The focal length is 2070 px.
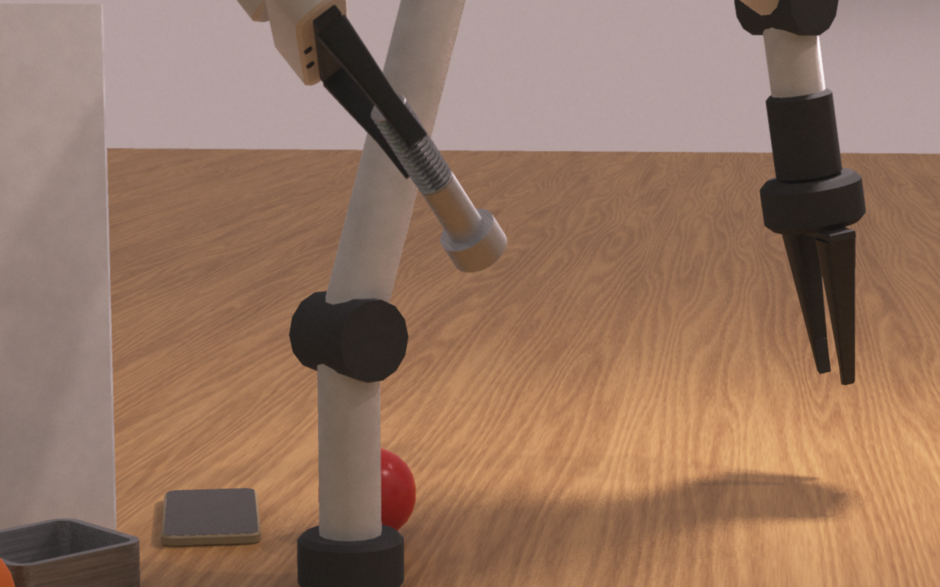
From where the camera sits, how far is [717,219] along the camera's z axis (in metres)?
3.747

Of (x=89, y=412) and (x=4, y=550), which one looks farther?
(x=89, y=412)

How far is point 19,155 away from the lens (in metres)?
1.413

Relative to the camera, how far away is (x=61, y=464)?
1.453 metres

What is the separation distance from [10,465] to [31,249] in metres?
0.151

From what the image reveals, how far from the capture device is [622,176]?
4.772 m

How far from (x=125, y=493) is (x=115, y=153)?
161.79 inches

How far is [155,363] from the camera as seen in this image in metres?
2.199

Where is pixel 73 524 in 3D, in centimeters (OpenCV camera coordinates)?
(-26.4, 15.3, 137.3)

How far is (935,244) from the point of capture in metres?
3.329

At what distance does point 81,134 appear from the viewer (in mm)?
1433

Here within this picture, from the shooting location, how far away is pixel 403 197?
51.40 inches

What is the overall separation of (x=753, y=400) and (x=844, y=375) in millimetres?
400

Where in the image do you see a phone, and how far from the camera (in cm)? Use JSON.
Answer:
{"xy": [211, 517], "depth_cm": 148.6}

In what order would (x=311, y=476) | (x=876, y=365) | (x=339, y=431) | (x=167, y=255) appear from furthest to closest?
(x=167, y=255) → (x=876, y=365) → (x=311, y=476) → (x=339, y=431)

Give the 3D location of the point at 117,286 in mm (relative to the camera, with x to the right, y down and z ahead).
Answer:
(-483, -10, 2832)

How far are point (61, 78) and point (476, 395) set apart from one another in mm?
698

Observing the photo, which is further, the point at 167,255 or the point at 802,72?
the point at 167,255
